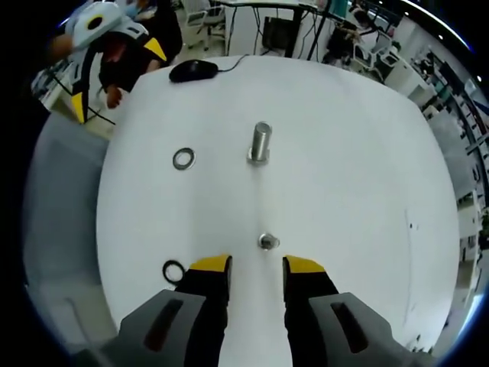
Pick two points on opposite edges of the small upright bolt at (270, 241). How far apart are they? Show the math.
True size ≈ 2.6 cm
Edges: (257, 241), (279, 241)
Size in the image = 279 − 257 = 22 px
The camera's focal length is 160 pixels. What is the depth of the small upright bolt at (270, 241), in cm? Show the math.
Distance = focal length × true size / size in the image = 160 × 2.6 / 22 = 18.9 cm
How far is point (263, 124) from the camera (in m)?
0.16
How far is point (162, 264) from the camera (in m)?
0.17
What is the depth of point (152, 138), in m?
0.22
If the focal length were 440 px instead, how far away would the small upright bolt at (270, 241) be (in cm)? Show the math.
Distance = focal length × true size / size in the image = 440 × 2.6 / 22 = 52.0 cm
